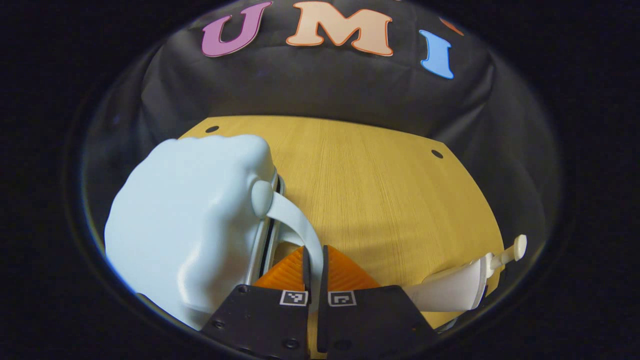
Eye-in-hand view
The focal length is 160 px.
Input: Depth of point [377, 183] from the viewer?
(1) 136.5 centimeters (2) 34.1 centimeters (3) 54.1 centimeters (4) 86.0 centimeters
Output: 2
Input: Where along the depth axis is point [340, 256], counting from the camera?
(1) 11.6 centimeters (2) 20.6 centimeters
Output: 1
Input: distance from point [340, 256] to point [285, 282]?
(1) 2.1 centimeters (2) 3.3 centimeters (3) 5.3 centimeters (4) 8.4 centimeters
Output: 3
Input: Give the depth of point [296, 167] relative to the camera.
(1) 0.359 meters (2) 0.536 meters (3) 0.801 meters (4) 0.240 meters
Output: 1
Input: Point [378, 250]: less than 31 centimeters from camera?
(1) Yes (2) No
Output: 1
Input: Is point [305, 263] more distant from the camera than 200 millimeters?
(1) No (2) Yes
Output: 1
